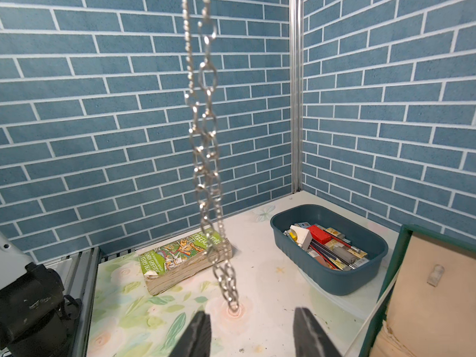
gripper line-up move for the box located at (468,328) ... Right 0.207m, down 0.108m
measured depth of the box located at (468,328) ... 0.203m
